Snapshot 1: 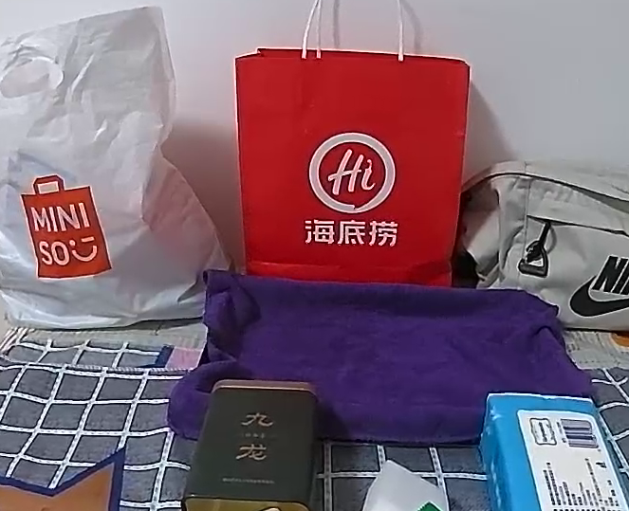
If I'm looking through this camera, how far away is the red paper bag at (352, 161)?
0.582 metres.
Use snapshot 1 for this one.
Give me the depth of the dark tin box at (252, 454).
0.351 metres.
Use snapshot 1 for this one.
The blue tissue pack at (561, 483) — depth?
0.332 metres.
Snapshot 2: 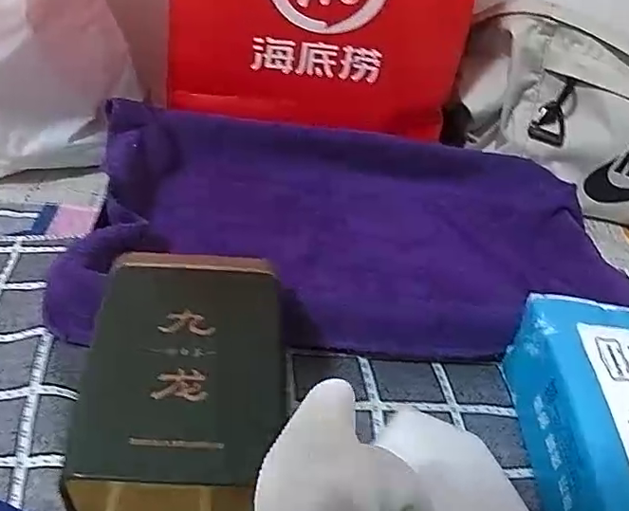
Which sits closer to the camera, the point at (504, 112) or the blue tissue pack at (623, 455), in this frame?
The blue tissue pack at (623, 455).
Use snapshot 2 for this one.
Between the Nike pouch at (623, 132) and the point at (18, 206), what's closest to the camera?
The point at (18, 206).
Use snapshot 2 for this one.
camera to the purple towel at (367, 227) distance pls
0.410 metres.
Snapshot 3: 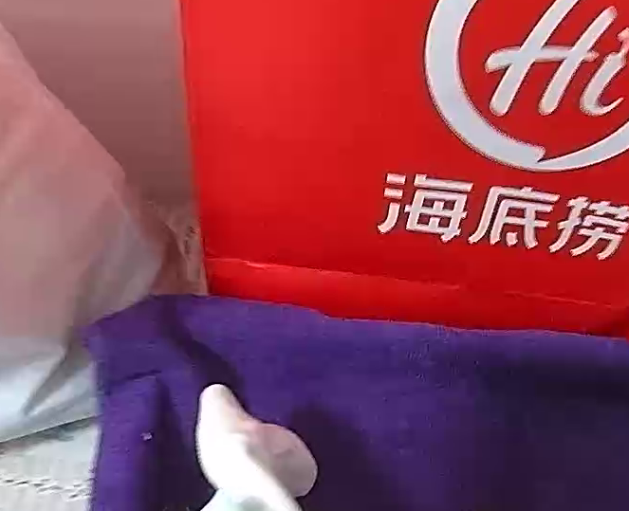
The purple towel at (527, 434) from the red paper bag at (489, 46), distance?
0.162 metres.
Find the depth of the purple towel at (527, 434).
0.233 metres.
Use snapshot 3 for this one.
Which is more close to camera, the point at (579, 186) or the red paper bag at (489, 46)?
The red paper bag at (489, 46).
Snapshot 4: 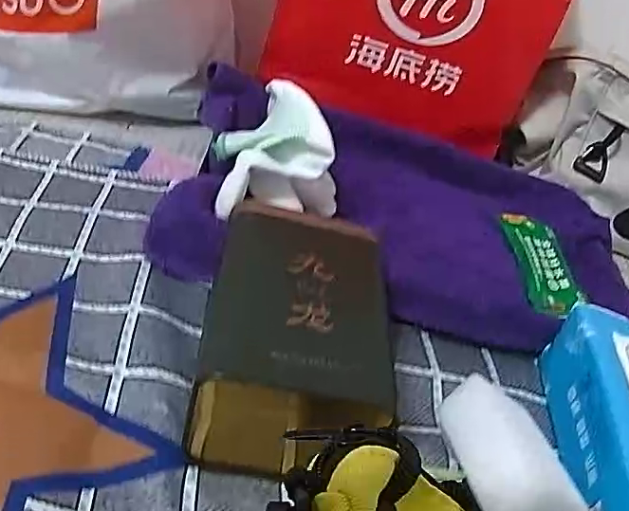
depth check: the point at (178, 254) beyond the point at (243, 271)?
Yep.
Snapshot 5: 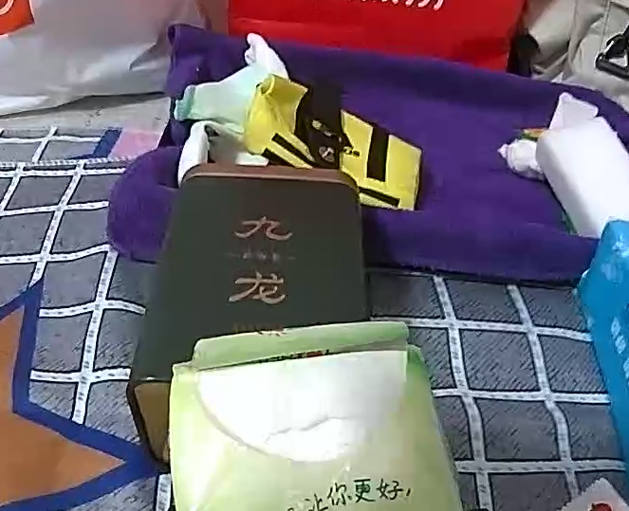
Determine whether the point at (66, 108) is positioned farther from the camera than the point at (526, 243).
Yep.
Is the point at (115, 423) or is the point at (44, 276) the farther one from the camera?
The point at (44, 276).
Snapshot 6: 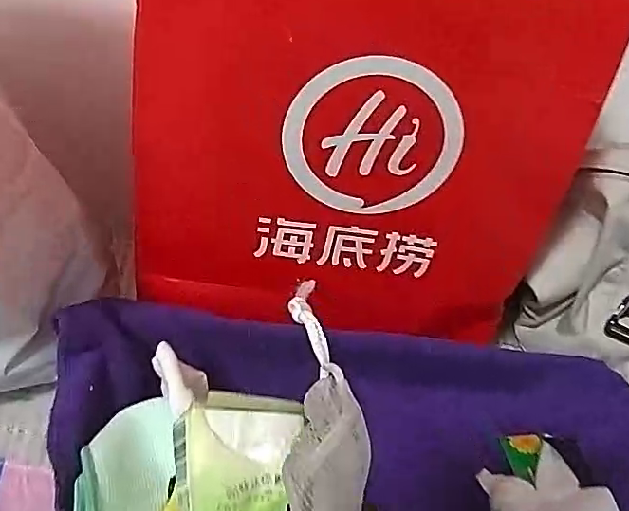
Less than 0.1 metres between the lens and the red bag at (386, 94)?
Nope.
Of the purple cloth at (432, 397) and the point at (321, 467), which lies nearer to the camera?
The point at (321, 467).
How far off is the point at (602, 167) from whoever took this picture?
0.332 metres.
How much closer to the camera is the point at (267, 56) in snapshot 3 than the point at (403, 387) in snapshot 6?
0.179 metres.
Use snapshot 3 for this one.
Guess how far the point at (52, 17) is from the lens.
0.250 metres.
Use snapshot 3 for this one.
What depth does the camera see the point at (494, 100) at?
0.171 metres.
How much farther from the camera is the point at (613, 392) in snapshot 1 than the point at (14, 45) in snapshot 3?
0.330 metres.
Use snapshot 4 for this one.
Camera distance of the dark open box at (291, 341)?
0.224 metres.
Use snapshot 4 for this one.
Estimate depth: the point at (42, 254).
0.308 metres.
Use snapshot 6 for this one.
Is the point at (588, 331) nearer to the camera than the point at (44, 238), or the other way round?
The point at (44, 238).
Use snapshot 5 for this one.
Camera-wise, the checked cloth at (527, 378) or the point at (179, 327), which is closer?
The point at (179, 327).
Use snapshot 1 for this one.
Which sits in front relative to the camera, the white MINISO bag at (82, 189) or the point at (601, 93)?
The white MINISO bag at (82, 189).
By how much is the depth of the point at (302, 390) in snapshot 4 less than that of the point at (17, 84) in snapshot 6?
0.132 metres.
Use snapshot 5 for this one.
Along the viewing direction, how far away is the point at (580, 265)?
0.295 metres.
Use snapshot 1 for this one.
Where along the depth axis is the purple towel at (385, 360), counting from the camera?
0.550 metres.
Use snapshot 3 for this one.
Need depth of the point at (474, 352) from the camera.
0.232 metres.
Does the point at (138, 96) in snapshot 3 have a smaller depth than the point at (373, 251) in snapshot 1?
Yep.
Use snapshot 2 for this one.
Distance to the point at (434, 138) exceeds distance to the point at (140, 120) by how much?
0.072 metres.
